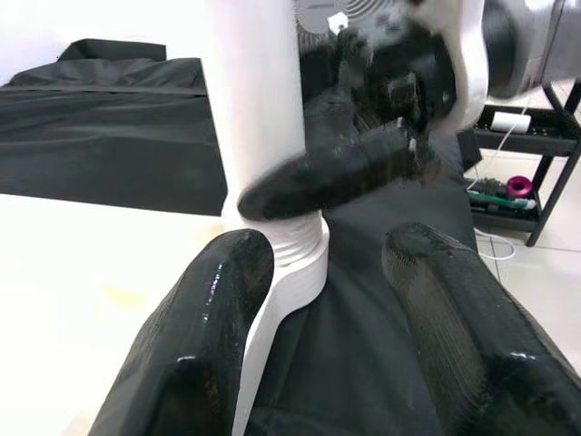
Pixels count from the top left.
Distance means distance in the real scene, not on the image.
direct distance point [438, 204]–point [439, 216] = 0.012 m
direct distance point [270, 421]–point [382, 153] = 0.125 m
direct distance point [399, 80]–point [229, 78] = 0.071 m
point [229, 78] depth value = 0.148 m
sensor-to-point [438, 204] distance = 0.271 m
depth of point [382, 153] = 0.151 m
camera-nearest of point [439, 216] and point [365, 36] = point [365, 36]
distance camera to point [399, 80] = 0.156 m
